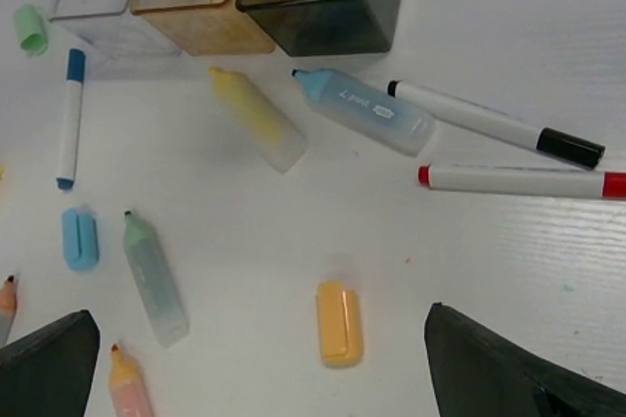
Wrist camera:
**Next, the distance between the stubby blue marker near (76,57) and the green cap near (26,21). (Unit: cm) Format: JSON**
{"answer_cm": 7.3}

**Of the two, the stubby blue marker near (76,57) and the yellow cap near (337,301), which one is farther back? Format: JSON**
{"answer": "stubby blue marker"}

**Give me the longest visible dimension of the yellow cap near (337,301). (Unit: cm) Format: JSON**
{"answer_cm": 4.7}

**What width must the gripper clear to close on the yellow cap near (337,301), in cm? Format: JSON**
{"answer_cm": 2.3}

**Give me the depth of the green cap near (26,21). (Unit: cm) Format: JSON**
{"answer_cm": 50.4}

